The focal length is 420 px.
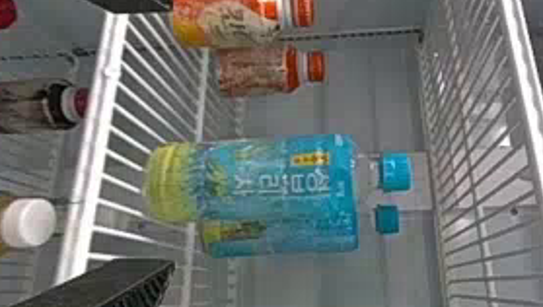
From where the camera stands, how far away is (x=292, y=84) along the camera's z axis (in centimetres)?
50.4

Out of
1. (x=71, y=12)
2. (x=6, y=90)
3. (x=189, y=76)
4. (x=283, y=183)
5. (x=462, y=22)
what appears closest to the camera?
(x=283, y=183)

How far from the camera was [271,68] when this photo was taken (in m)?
0.495

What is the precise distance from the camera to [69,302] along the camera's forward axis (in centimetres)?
13.4

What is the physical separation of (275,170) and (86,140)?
12.7 cm

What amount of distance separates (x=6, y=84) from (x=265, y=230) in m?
0.367

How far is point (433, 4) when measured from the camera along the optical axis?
1.730ft

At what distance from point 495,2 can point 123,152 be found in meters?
0.567

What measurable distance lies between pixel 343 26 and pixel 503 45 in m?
0.359

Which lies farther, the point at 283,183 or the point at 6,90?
the point at 6,90

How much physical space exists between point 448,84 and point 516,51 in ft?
0.718

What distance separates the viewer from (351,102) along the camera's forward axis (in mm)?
641

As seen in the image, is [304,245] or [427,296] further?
[427,296]

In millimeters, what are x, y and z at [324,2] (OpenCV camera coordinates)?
(73, -210, 572)

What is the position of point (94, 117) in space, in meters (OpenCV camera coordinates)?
(-0.113, -0.024, 0.289)

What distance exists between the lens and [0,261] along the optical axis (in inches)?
23.70

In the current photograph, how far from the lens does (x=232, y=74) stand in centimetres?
50.4

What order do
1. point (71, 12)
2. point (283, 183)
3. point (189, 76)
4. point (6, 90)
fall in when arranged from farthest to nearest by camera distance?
1. point (71, 12)
2. point (6, 90)
3. point (189, 76)
4. point (283, 183)

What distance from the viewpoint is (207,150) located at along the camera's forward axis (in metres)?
0.340

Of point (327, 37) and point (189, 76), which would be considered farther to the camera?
point (327, 37)

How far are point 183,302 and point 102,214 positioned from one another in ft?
0.500

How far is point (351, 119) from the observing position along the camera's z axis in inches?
24.98

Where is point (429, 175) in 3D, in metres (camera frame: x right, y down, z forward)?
(0.221, 0.032, 0.571)
